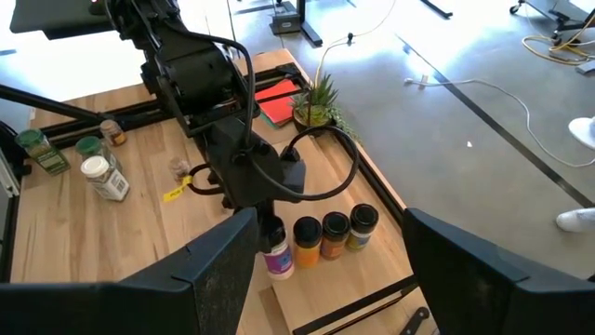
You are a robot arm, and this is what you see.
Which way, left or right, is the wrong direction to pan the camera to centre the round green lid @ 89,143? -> right
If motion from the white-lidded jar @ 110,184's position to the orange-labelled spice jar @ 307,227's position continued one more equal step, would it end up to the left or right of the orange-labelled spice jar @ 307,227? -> right
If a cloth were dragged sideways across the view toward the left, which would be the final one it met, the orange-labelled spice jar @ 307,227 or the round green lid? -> the round green lid
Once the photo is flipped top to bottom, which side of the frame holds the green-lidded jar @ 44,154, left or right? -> left
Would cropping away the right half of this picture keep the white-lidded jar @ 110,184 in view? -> yes
